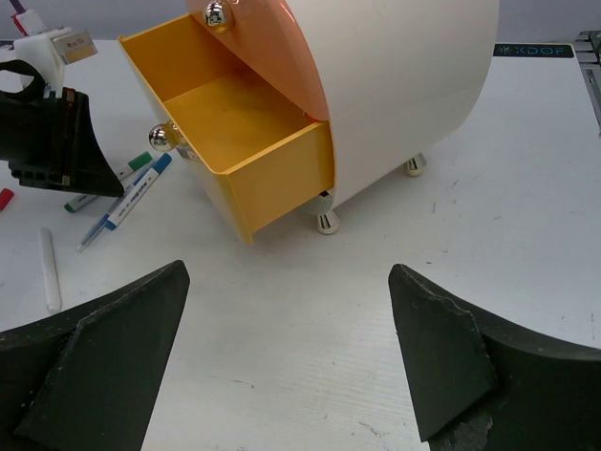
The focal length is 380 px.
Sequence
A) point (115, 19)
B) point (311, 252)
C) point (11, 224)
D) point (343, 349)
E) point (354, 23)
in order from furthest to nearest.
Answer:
point (115, 19) → point (11, 224) → point (311, 252) → point (343, 349) → point (354, 23)

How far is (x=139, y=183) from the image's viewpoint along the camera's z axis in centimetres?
46.6

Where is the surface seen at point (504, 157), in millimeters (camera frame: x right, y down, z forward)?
(239, -80, 434)

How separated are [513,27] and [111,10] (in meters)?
0.709

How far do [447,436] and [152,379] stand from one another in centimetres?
8.7

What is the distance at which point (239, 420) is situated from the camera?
31.1 centimetres

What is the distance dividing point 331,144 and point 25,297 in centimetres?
37.7

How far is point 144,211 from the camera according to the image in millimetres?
453

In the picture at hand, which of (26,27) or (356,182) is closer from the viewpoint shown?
(356,182)

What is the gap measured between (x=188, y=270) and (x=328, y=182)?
193 millimetres

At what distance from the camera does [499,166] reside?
427mm

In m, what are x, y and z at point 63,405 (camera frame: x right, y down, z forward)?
(-0.047, 0.035, 0.072)

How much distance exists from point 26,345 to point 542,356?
9.0 centimetres

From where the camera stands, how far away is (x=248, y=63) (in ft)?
0.940

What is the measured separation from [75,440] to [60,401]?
0.044 ft

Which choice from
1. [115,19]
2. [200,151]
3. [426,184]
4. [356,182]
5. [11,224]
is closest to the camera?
[356,182]

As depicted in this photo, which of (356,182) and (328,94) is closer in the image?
(328,94)

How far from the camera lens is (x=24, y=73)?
34.6 cm

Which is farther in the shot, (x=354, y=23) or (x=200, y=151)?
(x=200, y=151)

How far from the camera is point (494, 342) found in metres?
0.074

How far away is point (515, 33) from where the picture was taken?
0.581m

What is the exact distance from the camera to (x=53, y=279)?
16.21 inches

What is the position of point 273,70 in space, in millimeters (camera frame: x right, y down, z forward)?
(-18, -107, 258)
